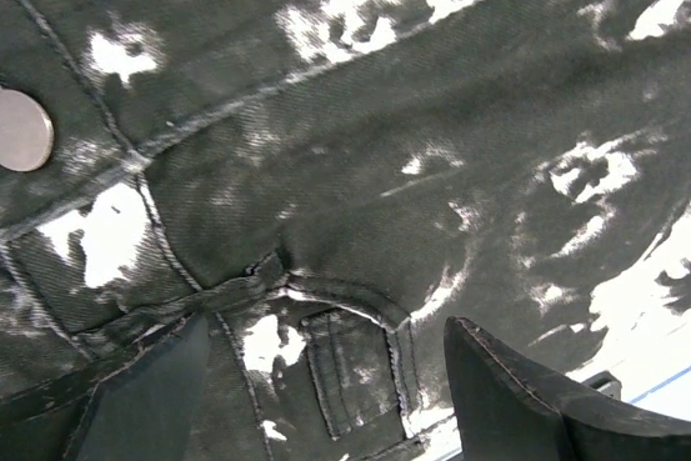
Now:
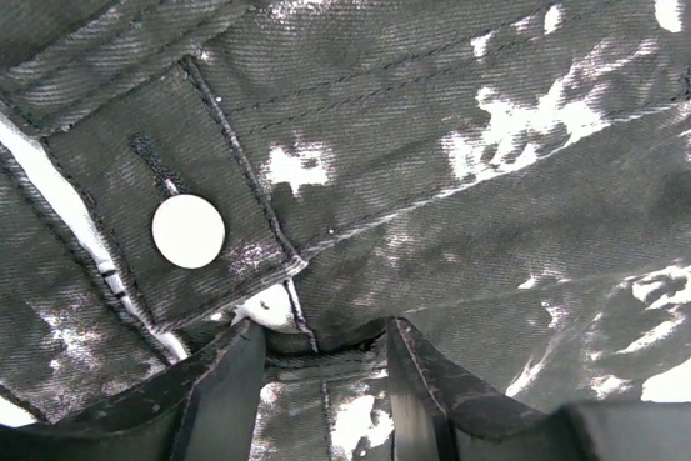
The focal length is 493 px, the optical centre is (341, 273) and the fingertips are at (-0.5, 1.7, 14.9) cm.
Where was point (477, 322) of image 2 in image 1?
[377, 229]
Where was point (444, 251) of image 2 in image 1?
[313, 147]
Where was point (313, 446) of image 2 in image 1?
[223, 372]
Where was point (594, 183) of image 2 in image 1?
[485, 72]
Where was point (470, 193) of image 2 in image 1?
[333, 82]
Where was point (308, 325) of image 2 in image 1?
[176, 254]
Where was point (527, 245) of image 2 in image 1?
[406, 129]
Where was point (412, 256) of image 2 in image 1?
[279, 155]
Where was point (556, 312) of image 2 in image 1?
[467, 213]
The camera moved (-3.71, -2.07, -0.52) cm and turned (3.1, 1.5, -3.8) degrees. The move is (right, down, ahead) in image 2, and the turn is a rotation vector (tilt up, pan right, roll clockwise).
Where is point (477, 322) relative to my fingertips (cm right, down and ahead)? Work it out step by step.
Match in image 1: (377, 229)
Lens distortion: small
With the camera's turn undone = (377, 229) rotated by (-3.1, -1.5, 3.8) degrees = (366, 258)
Disparity in x = 366 - 477 = -111 px
Pixels from centre = 366 - 341 = 25 px
Depth = (focal length * move right - pixels from centre * move ahead) / disparity = (493 * (-3.71) - 25 * (-0.52)) / (-111) = (-1829.03 - (-13)) / (-111) = -1816.03 / (-111) = 16.4 cm
Right of the camera = (x - centre x) * depth / focal length = (477 - 341) * 16.4 / 493 = 4.5 cm
Down from the camera = (y - centre y) * depth / focal length = (322 - 273) * 16.4 / 493 = 1.6 cm
Offset = (right, down, depth) - fingertips = (4.5, 1.6, 16.4) - (-0.5, 1.7, 14.9) = (5.0, -0.1, 1.5) cm
Would closing now pinch that exact spot? no
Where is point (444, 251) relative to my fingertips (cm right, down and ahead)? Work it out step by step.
Match in image 1: (313, 147)
Lens distortion: small
With the camera's turn undone = (313, 147) rotated by (-3.1, -1.5, 3.8) degrees = (308, 173)
Disparity in x = 308 - 444 = -136 px
Pixels from centre = 308 - 341 = -33 px
Depth = (focal length * move right - pixels from centre * move ahead) / disparity = (493 * (-3.71) - (-33) * (-0.52)) / (-136) = (-1829.03 - 17.16) / (-136) = -1846.19 / (-136) = 13.6 cm
Right of the camera = (x - centre x) * depth / focal length = (444 - 341) * 13.6 / 493 = 2.8 cm
Down from the camera = (y - centre y) * depth / focal length = (251 - 273) * 13.6 / 493 = -0.6 cm
Offset = (right, down, depth) - fingertips = (2.8, -0.6, 13.6) - (-0.5, 1.7, 14.9) = (3.3, -2.3, -1.3) cm
Would closing now pinch that exact spot? no
